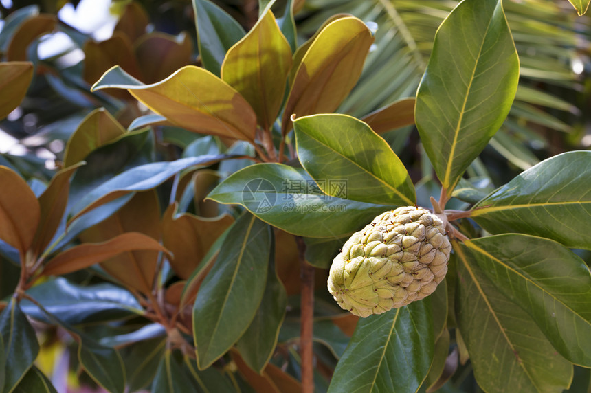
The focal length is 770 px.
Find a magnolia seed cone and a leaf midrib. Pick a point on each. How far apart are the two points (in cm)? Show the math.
Magnolia seed cone: pixel (390, 262), depth ≈ 52.0 cm
Leaf midrib: pixel (461, 114), depth ≈ 57.4 cm
Gap across the image ≈ 12.1 cm
Depth gap = 57.4 - 52.0 = 5.4 cm
Distance = √(gap across the image² + depth gap²) = √(12.1² + 5.4²) = 13.3 cm
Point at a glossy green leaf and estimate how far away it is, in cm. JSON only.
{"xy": [293, 200], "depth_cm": 59.9}
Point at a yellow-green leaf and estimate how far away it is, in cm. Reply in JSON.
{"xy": [192, 101], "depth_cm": 62.9}
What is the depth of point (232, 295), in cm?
65.4
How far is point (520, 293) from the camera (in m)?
0.565
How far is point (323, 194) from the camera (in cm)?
60.3
